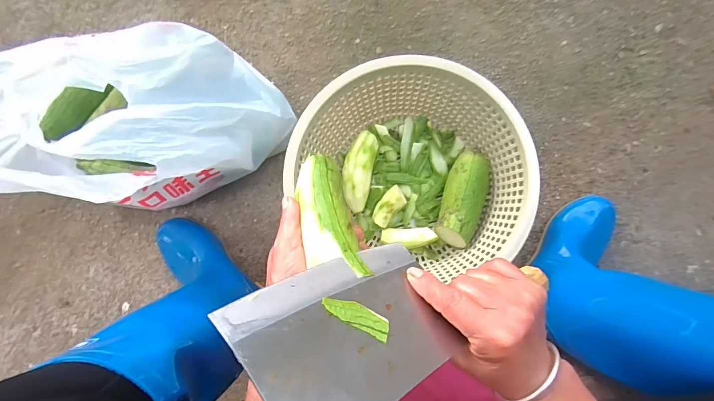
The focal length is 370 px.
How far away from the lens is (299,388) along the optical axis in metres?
0.199

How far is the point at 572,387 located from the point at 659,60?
0.606 metres

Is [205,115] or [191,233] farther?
[191,233]

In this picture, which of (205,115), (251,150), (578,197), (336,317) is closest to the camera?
(336,317)

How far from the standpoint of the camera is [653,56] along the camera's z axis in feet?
2.013

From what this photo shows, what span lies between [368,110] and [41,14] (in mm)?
590

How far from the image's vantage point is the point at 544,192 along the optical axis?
0.609 metres

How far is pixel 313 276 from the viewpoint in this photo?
10.38 inches

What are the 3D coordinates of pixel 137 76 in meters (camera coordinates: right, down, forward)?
(-0.239, -0.135, 0.404)

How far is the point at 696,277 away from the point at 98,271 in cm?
96.4

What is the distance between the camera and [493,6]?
624 mm

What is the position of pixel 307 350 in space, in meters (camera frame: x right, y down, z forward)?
(-0.029, 0.088, 0.218)

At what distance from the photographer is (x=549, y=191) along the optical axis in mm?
607

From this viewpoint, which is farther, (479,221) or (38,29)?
(38,29)

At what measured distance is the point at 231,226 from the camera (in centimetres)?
61.0

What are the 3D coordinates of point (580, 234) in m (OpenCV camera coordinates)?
(0.323, 0.049, 0.538)

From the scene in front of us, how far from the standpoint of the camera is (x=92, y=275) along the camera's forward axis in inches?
24.46

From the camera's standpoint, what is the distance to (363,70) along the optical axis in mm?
479

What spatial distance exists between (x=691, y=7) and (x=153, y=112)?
2.761 ft

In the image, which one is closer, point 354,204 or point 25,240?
point 354,204

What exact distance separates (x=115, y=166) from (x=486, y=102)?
52.4cm

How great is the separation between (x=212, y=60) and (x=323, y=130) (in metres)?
0.172

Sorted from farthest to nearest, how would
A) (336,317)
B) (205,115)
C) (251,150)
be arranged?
(251,150) → (205,115) → (336,317)
